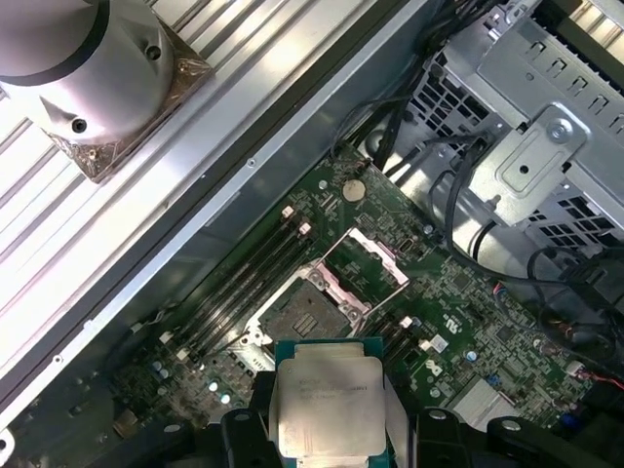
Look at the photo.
Between the spot at pixel (26, 184) and the spot at pixel (104, 75), which is nearer the lens? the spot at pixel (104, 75)
The spot at pixel (448, 97) is less than 7 inches from camera, true? Yes or no? no
Distance from the spot at pixel (26, 309) to the spot at pixel (400, 427)? 15.2 inches
I'd like the distance from the camera to the spot at pixel (26, 309). 14.4 inches
what is distance between the spot at pixel (233, 454) and the spot at pixel (104, 75) 12.2 inches
Depth of the spot at pixel (233, 454) from the viewer? 3.7 inches
So how far away from us is the spot at pixel (312, 326) in this picture? 13.1 inches
